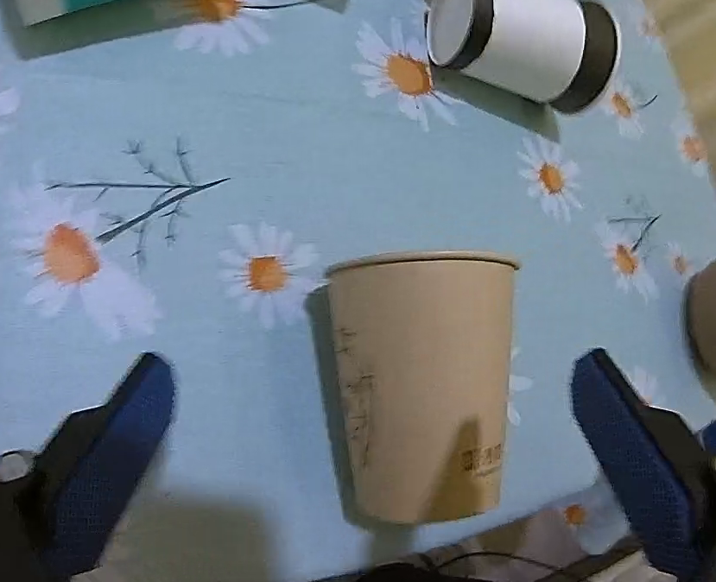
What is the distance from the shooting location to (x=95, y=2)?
169 mm

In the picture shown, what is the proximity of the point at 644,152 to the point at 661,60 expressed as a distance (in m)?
0.15

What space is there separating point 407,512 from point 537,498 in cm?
10.8

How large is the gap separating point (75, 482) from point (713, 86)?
41.90 inches

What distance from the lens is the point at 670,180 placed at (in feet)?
1.19

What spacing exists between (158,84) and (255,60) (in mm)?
47

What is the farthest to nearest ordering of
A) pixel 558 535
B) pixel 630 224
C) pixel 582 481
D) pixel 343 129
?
1. pixel 558 535
2. pixel 630 224
3. pixel 582 481
4. pixel 343 129

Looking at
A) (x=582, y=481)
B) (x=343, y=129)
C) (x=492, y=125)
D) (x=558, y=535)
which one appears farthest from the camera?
(x=558, y=535)

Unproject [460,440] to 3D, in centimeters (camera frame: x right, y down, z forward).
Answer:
(3.1, 4.7, 16.0)

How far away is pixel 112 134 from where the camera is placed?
0.18 meters

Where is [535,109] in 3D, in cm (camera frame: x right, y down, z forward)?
(11.0, -11.0, 30.1)

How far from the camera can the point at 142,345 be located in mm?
175

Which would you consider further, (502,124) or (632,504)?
(502,124)

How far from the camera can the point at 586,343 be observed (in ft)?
0.90

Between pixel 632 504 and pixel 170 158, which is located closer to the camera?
pixel 632 504

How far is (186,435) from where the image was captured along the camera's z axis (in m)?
0.17

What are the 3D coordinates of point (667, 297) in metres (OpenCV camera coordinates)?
(0.211, 0.011, 0.324)

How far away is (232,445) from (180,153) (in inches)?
4.41

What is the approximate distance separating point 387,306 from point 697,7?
1020mm

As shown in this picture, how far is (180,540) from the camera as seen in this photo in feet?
0.54

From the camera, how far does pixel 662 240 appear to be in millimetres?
336

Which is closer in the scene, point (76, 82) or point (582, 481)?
point (76, 82)

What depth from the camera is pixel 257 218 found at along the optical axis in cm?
20.5
